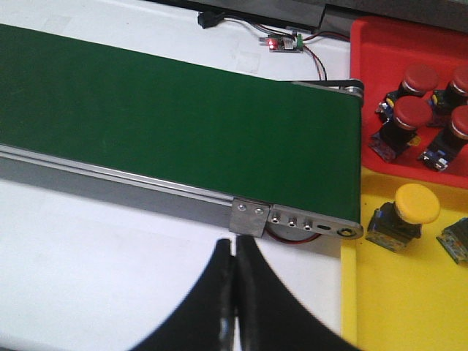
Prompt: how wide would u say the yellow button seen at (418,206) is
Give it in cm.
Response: 3.6 centimetres

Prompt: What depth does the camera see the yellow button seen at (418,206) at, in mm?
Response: 307 millimetres

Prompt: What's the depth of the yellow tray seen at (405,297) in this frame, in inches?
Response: 13.4 inches

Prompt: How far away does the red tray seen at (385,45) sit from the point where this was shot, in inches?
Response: 20.5 inches

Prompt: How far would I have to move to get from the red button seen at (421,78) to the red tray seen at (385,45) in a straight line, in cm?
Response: 15.4 centimetres

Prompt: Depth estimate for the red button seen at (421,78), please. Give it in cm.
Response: 39.0 centimetres

